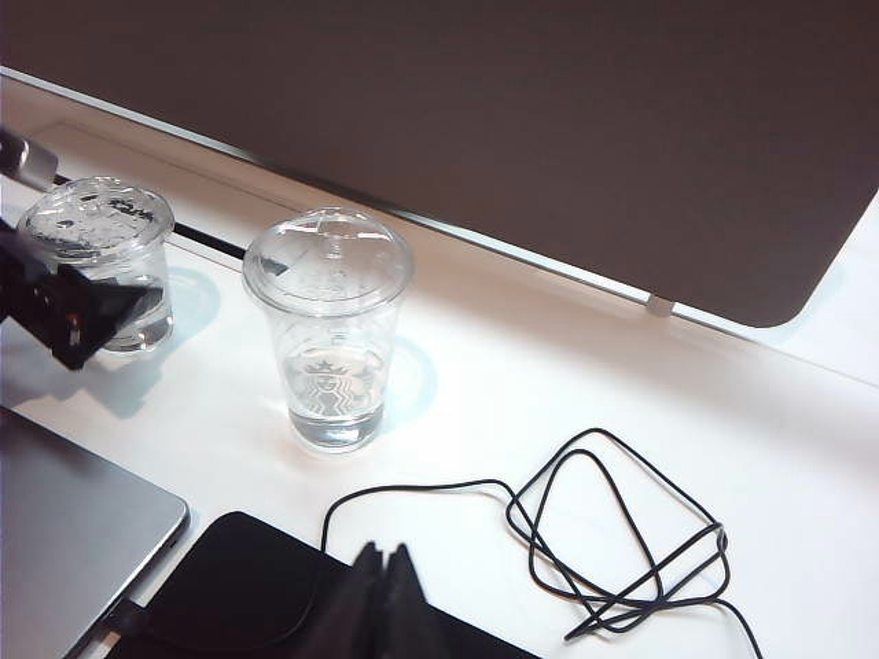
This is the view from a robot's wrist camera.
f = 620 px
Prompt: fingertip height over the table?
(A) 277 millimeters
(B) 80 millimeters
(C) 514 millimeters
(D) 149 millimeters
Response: (A) 277 millimeters

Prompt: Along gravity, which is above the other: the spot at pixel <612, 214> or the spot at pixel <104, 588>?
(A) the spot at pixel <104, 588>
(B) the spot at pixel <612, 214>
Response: (B) the spot at pixel <612, 214>

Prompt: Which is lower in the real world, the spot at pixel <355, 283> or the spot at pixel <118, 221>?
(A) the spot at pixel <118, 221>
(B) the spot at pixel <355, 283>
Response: (A) the spot at pixel <118, 221>

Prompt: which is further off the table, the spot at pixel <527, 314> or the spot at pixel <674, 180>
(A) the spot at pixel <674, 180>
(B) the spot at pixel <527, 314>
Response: (A) the spot at pixel <674, 180>

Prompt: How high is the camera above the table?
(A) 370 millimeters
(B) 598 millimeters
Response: (A) 370 millimeters

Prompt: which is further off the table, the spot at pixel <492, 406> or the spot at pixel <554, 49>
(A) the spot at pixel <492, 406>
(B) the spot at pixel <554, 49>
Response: (B) the spot at pixel <554, 49>

